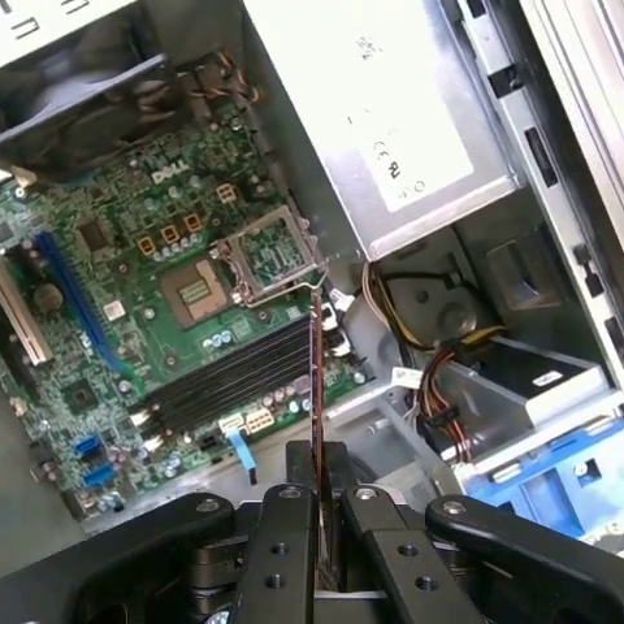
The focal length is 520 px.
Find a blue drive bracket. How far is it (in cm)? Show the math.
Position in the image: (575, 484)
Endpoints: (545, 446), (586, 533)
Apparent size = sqrt((586 - 545)^2 + (533 - 446)^2) = 96 px
Real size ≈ 4.3 cm
Depth = focal length * real size / apparent size = 520 * 4.3 / 96 = 23.3 cm
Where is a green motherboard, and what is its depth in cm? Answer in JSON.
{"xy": [125, 280], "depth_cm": 37.0}
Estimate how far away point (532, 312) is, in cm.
31.5
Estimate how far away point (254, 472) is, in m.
0.382
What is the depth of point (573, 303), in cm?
24.6
